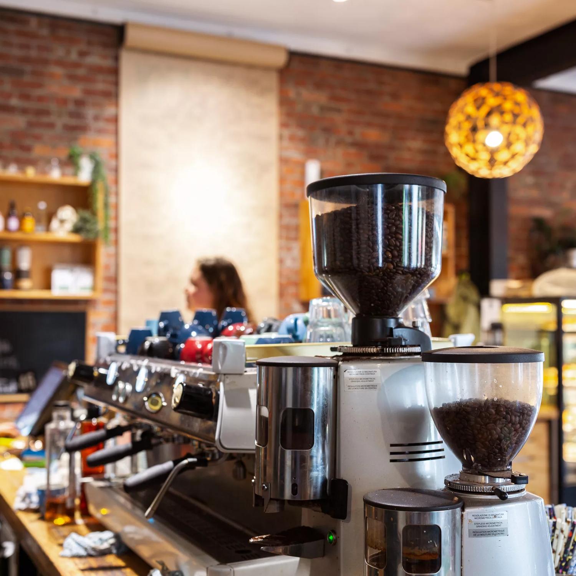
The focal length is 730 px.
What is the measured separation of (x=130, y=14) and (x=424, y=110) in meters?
2.40

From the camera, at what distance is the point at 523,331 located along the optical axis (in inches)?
196

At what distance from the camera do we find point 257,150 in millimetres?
5219

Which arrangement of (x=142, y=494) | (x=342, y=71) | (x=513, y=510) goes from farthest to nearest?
1. (x=342, y=71)
2. (x=142, y=494)
3. (x=513, y=510)

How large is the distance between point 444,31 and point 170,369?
447 cm

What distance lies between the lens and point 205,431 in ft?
4.19

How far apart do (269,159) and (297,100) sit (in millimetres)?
515

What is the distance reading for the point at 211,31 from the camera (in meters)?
5.07

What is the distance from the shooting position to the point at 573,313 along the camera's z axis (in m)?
4.70

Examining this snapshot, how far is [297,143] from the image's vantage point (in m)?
5.38

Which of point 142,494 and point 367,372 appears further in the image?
point 142,494

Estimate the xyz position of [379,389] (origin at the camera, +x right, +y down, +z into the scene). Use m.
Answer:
(0.14, 0.16, 1.15)

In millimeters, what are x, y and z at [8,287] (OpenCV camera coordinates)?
(-1681, -3, 4375)

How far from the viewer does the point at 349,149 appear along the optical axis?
556cm

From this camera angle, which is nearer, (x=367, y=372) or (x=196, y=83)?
(x=367, y=372)

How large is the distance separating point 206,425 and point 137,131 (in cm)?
390

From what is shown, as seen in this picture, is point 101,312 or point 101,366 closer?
point 101,366

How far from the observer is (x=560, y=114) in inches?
248

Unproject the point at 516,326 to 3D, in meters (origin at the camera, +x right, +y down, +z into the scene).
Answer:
(1.60, 0.27, 5.08)

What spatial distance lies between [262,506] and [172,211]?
383cm

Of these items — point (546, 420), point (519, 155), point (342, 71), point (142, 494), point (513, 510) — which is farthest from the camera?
point (342, 71)

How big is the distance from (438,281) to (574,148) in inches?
76.8

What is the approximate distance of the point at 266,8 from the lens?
4.79 meters
